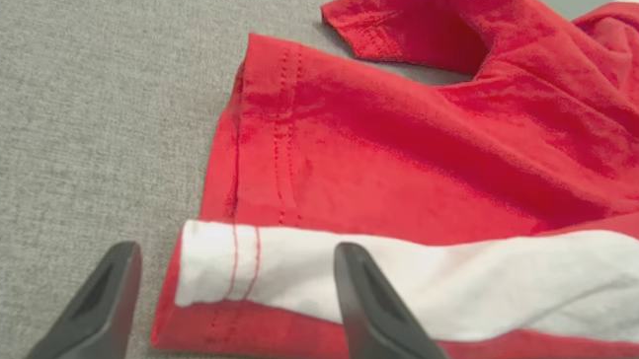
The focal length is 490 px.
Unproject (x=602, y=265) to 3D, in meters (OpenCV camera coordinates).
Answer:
(0.080, 0.025, 0.151)

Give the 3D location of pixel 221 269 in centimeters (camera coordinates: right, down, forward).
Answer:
(-2.0, 1.9, 9.9)

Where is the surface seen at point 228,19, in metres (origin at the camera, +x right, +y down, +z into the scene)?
(-0.041, -0.073, 0.222)

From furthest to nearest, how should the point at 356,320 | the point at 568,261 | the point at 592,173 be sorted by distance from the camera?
the point at 592,173 > the point at 568,261 > the point at 356,320

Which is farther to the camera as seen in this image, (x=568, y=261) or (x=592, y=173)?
(x=592, y=173)

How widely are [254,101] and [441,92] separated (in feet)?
0.258

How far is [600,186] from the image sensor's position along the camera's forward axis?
20.4 centimetres

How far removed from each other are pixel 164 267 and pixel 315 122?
0.234 feet

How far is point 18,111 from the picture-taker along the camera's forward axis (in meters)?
0.137

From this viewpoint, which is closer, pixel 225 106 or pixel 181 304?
pixel 181 304

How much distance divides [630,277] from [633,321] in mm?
16

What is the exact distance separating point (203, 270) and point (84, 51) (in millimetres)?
115

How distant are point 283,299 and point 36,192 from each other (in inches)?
2.96

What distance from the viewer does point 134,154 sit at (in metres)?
0.145

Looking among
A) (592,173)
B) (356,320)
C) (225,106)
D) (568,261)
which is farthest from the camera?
(592,173)

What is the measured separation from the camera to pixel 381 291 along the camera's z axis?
9.0 centimetres

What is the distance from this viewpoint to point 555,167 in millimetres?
198

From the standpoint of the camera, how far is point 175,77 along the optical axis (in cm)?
17.8

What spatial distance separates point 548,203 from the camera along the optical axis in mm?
181

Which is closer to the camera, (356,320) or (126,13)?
(356,320)

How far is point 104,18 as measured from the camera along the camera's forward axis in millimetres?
187

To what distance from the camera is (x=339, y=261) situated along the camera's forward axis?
10.0cm

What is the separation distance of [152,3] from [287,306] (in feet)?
0.519
